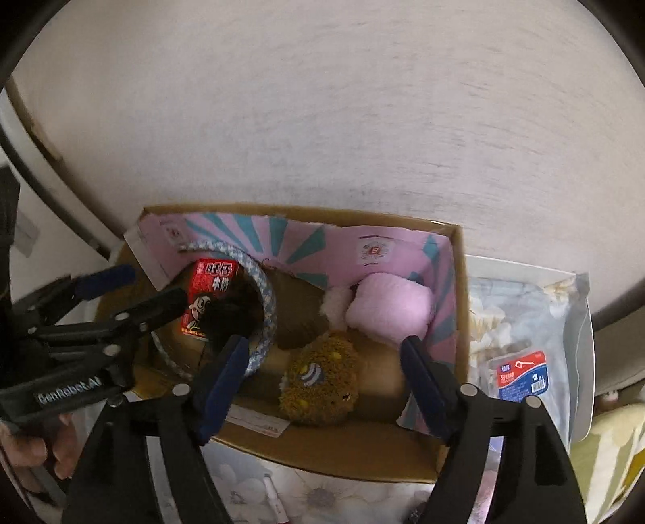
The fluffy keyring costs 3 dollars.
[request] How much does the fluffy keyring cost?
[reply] 3 dollars
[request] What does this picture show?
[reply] Black gripper arms with dark blue tips reach over an open cardboard box holding fluffy items, a red packet and a braided loop, with a pale wall behind and a clear bag to the right.
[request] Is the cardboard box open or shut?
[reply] The cardboard box is open, with its contents showing.
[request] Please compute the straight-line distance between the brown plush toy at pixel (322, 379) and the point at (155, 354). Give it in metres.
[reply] 0.213
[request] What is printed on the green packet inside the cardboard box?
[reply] The packet inside the cardboard box is red, not green, and it has white lettering and a dark picture on it.
